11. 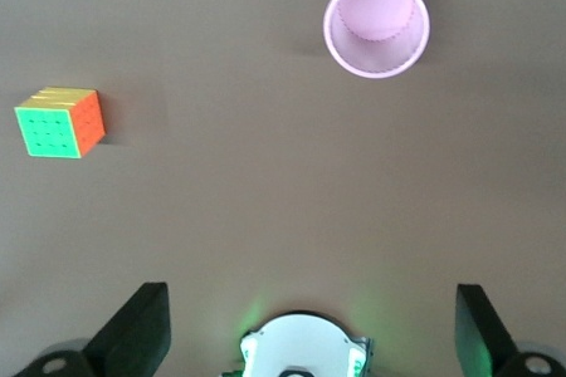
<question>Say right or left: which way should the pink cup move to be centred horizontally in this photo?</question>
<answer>left</answer>
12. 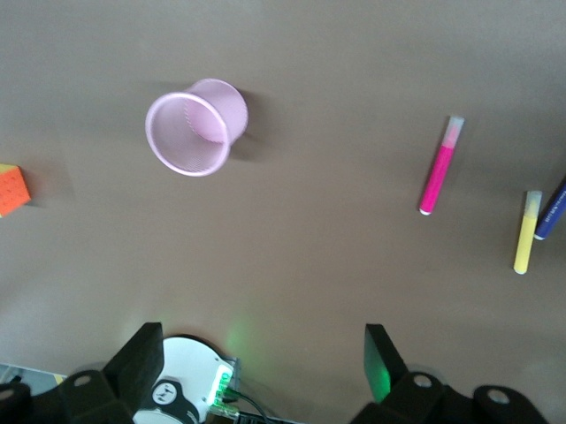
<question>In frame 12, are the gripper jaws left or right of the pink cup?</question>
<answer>right</answer>
